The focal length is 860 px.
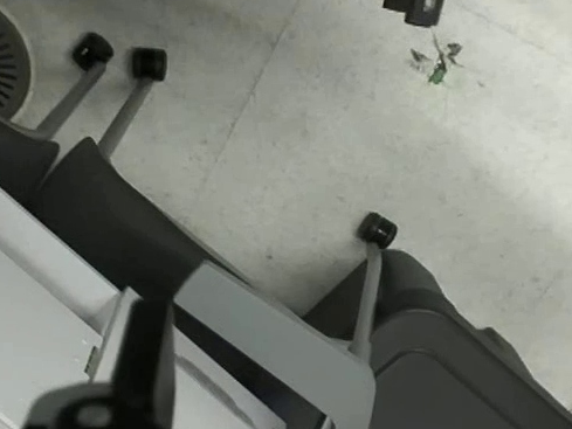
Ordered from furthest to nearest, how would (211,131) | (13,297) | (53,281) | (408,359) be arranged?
(211,131) → (408,359) → (53,281) → (13,297)

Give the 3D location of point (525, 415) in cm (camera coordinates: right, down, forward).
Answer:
(35.0, 29.5, 126.1)

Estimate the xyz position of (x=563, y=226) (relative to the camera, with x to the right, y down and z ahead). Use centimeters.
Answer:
(46.8, 2.1, 146.9)

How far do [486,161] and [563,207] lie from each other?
157mm

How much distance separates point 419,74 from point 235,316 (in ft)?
2.37

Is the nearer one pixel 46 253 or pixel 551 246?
pixel 46 253

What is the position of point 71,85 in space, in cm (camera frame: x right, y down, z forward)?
(-34.6, -20.7, 137.9)

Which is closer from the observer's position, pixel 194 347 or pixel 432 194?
pixel 194 347

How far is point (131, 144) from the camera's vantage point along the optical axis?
141.5cm

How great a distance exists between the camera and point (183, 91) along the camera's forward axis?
1.38m

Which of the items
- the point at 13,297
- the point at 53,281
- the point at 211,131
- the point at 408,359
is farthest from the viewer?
the point at 211,131

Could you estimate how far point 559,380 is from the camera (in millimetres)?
1589

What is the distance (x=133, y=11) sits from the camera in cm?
133.4

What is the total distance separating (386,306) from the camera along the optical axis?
48.83 inches

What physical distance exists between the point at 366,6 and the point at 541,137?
1.169 ft

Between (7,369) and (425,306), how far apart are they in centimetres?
68.0

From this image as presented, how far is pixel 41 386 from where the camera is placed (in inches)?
27.62

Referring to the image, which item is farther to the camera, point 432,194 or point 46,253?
point 432,194

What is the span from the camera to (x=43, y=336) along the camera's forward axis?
2.475 feet

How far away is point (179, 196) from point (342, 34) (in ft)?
1.25

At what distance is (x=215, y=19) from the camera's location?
1340 mm

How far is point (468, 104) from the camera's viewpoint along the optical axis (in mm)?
1389

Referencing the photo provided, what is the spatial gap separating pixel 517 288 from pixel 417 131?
0.34m
